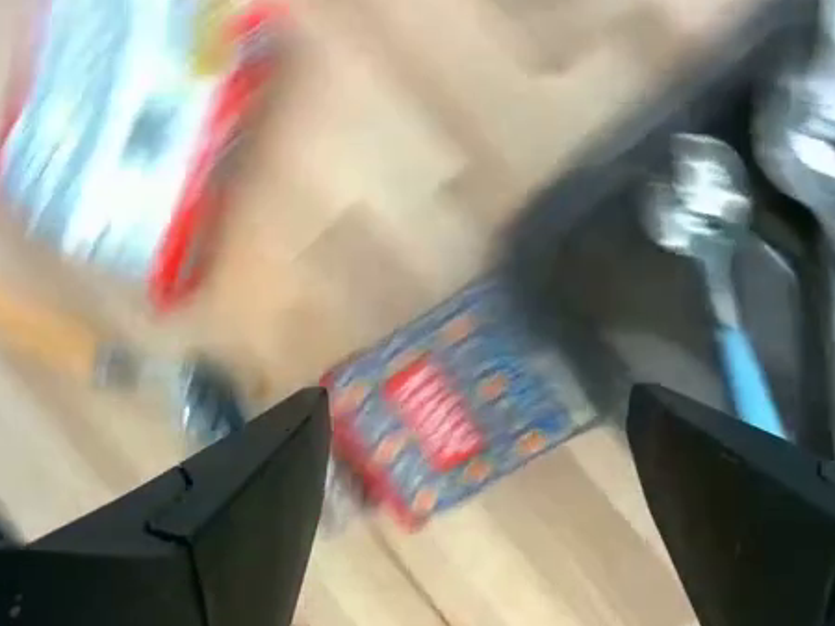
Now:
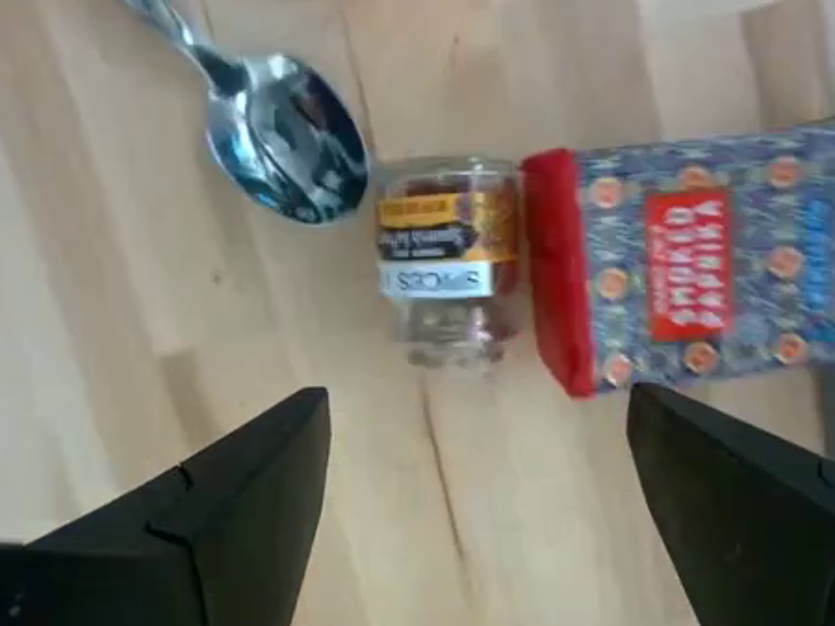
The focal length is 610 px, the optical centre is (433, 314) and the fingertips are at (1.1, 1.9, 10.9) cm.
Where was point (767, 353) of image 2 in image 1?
[518, 451]
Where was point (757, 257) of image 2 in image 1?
[474, 389]
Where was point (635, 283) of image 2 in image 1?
[403, 440]
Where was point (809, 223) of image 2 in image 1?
[493, 354]
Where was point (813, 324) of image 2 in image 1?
[535, 419]
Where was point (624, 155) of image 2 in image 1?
[355, 365]
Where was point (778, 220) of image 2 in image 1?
[471, 360]
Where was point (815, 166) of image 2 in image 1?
[477, 314]
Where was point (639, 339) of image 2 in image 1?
[428, 474]
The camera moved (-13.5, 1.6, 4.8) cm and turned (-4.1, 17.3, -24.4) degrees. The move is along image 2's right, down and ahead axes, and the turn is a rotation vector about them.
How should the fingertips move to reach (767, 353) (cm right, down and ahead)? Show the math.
In image 1: (518, 451)
Lens distortion: small
Corrected for the turn = (518, 451) rotated by (4.1, -17.3, 24.4) degrees = (282, 392)
Disparity in x = 282 - 767 = -485 px
Pixels from centre = 282 - 433 = -151 px
Depth = (focal length × move right - pixels from centre × move ahead) / disparity = (610 × (-13.5) - (-151) × 4.8) / (-485) = (-8235 - (-724.8)) / (-485) = -7510.2 / (-485) = 15.5 cm
Right of the camera = (x - centre x) × depth / focal length = (767 - 433) × 15.5 / 610 = 8.5 cm
Down from the camera = (y - centre y) × depth / focal length = (353 - 314) × 15.5 / 610 = 1.0 cm
Offset = (right, down, depth) - fingertips = (8.5, 1.0, 15.5) - (1.1, 1.9, 10.9) = (7.4, -0.9, 4.6) cm
Would closing now pinch that exact spot? no
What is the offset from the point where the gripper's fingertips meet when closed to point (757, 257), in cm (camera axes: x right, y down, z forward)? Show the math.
In image 1: (474, 389)
Lens distortion: small
Corrected for the turn = (474, 389) rotated by (4.1, -17.3, 24.4) degrees = (266, 319)
Disparity in x = 266 - 757 = -491 px
Pixels from centre = 266 - 433 = -167 px
Depth = (focal length × move right - pixels from centre × move ahead) / disparity = (610 × (-13.5) - (-167) × 4.8) / (-491) = (-8235 - (-801.6)) / (-491) = -7433.4 / (-491) = 15.1 cm
Right of the camera = (x - centre x) × depth / focal length = (757 - 433) × 15.1 / 610 = 8.0 cm
Down from the camera = (y - centre y) × depth / focal length = (257 - 314) × 15.1 / 610 = -1.4 cm
Offset = (right, down, depth) - fingertips = (8.0, -1.4, 15.1) - (1.1, 1.9, 10.9) = (6.9, -3.3, 4.2) cm
Would closing now pinch that exact spot? no
